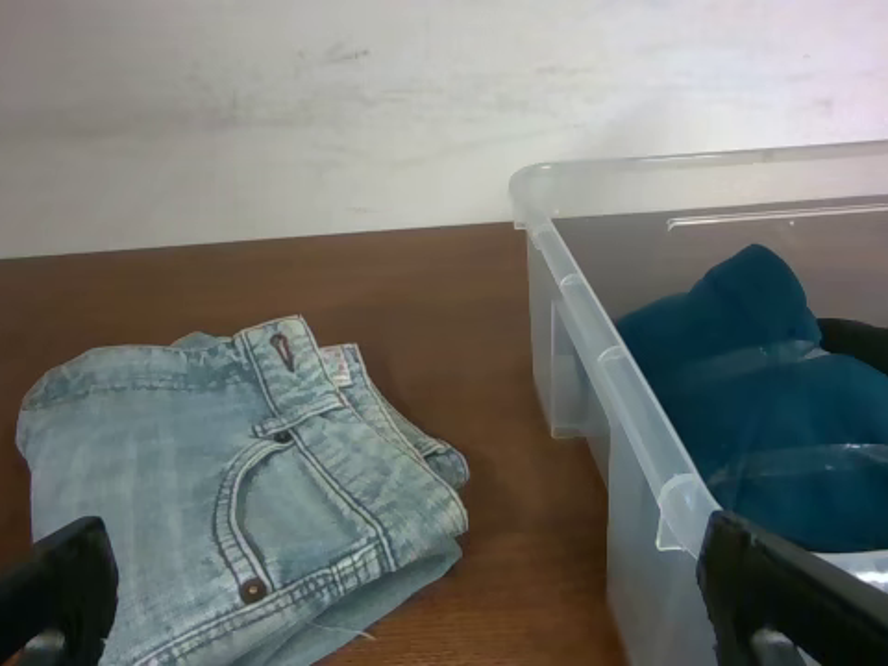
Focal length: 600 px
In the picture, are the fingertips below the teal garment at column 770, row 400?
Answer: yes
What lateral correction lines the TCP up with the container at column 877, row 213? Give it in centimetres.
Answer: right 28.1 cm
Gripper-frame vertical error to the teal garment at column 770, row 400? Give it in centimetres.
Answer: down 7.1 cm
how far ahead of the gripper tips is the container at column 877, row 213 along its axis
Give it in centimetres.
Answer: 28.4 cm
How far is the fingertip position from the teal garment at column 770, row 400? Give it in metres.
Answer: 0.233 m
